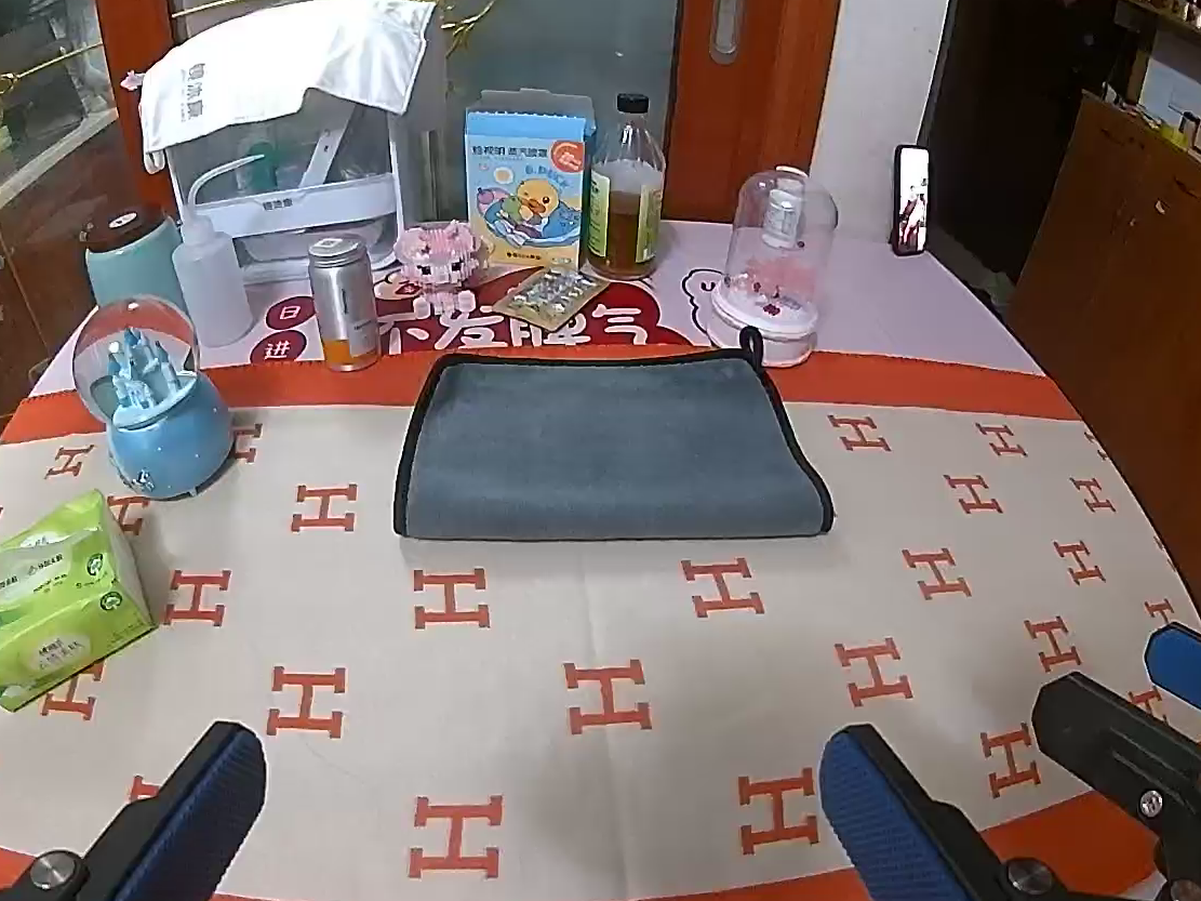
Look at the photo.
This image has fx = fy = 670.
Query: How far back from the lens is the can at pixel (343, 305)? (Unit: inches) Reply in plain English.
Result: Relative to the camera, the can at pixel (343, 305) sits at a depth of 19.9 in.
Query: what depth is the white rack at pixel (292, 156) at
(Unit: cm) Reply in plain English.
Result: Relative to the camera, the white rack at pixel (292, 156) sits at a depth of 56.9 cm.
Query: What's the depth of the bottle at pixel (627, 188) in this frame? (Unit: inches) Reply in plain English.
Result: The estimated depth of the bottle at pixel (627, 188) from the camera is 22.7 in.
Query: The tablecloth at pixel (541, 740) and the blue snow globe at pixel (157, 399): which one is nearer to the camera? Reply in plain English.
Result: Depth-wise, of the tablecloth at pixel (541, 740) and the blue snow globe at pixel (157, 399), the nearer is the tablecloth.
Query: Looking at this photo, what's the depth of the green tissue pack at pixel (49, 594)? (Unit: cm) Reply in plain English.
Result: The distance from the camera to the green tissue pack at pixel (49, 594) is 32.9 cm.
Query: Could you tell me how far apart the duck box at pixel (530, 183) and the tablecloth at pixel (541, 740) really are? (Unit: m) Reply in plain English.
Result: Between the duck box at pixel (530, 183) and the tablecloth at pixel (541, 740), the distance is 0.531 m.
